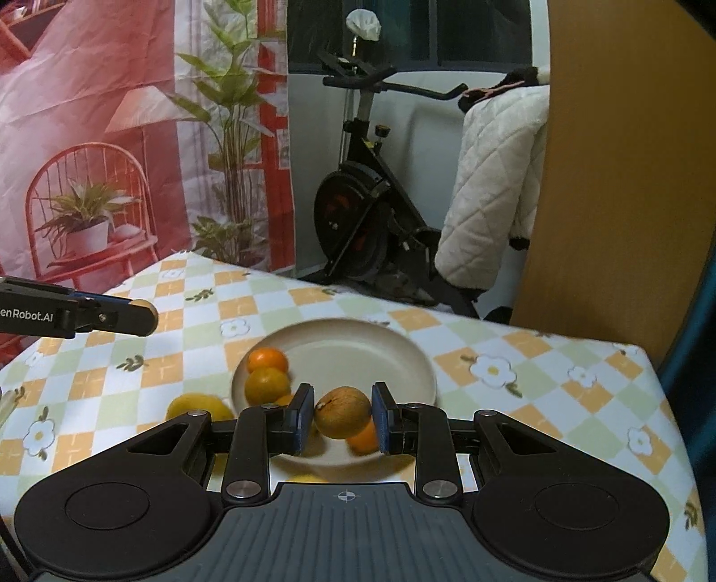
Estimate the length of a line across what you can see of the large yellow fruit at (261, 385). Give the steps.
Physical span ≈ 4.2 cm
Edges: (244, 388), (290, 381)
Span in pixels = √((290 − 244)² + (388 − 381)²) = 47 px
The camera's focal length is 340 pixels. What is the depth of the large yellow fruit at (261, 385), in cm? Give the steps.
Distance = focal length × physical span / span in pixels = 340 × 4.2 / 47 = 30.4 cm
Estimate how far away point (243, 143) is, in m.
0.95
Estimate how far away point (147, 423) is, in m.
0.28
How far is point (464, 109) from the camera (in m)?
0.81
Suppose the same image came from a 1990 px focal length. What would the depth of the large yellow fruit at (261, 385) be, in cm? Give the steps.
Distance = focal length × physical span / span in pixels = 1990 × 4.2 / 47 = 177.8 cm
